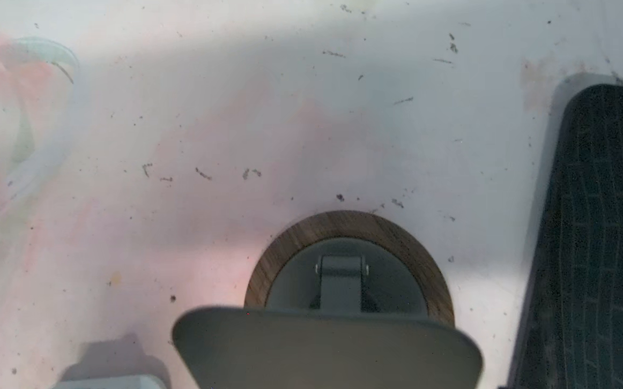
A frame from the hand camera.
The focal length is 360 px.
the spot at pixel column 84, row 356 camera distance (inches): 7.2
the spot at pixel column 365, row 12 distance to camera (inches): 7.1
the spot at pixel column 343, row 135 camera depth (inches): 6.9
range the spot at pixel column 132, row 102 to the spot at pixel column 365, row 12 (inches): 5.0
